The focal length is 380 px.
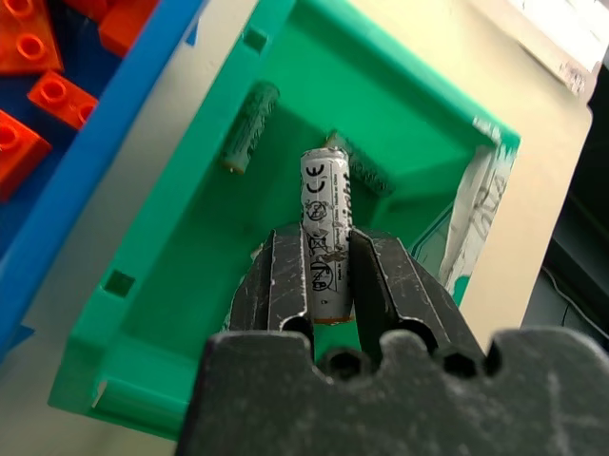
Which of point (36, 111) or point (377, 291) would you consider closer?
point (377, 291)

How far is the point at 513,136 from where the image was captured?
156 millimetres

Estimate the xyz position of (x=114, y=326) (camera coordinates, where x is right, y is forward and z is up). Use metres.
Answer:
(-0.050, 0.101, -0.027)

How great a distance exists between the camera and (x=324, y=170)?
108mm

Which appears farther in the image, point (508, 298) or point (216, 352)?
point (508, 298)

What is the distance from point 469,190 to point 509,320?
0.140 metres

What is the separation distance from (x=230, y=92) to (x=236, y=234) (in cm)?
8.4

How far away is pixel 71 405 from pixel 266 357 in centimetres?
8.3

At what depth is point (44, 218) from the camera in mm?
101

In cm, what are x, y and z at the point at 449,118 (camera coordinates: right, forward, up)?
(6.0, 15.0, 4.4)

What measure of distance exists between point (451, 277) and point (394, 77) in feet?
0.260

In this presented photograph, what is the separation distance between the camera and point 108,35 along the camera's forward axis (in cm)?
15.0

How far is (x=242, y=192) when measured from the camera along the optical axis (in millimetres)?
190

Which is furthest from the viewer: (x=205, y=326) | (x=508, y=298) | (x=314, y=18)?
(x=508, y=298)

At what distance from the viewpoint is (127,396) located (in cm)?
11.5

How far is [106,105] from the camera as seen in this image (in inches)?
4.28

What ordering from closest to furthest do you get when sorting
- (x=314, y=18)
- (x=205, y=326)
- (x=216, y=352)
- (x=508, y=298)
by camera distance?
(x=216, y=352)
(x=314, y=18)
(x=205, y=326)
(x=508, y=298)

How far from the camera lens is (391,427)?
4.9 centimetres

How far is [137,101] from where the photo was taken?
0.111 m

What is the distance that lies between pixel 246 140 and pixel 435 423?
14.4 cm

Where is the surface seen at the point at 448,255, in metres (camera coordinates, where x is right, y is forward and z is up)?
(0.059, 0.148, -0.011)

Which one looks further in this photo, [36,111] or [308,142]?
[308,142]

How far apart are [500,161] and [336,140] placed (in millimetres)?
79
